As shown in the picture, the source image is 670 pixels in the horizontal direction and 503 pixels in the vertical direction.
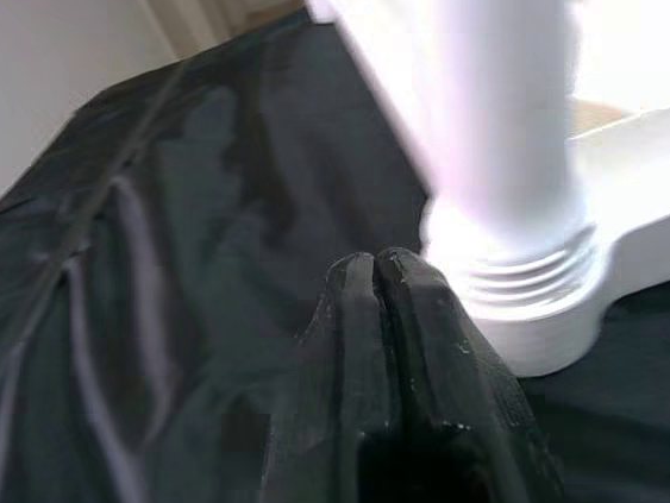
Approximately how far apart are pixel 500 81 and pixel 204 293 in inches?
7.84

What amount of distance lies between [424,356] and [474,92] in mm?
57

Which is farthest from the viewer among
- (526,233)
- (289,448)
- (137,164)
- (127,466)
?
(137,164)

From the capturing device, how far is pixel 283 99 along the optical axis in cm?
39.9

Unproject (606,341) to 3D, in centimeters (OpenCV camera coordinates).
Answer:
(9.0, 3.0, 16.0)

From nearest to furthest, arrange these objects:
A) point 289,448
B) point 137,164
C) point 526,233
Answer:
point 289,448 < point 526,233 < point 137,164

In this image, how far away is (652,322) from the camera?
15.8 cm

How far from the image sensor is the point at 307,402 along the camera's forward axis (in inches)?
2.46

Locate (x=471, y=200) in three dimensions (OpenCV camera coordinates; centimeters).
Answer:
(3.1, -1.2, 11.1)

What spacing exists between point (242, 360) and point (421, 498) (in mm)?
160

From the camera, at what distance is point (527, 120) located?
9.6 cm

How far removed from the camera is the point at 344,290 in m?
0.078

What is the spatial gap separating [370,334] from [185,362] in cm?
18.0

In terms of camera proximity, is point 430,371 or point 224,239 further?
point 224,239

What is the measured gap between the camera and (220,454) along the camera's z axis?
0.184 metres

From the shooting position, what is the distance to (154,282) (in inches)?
10.86

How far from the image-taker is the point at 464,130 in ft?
0.327

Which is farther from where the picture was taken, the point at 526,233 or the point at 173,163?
the point at 173,163

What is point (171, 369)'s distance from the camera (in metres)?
0.226

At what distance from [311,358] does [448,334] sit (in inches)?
0.76

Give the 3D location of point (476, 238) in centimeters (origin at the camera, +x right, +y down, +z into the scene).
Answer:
(3.4, -0.3, 11.7)

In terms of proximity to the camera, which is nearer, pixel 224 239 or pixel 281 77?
pixel 224 239
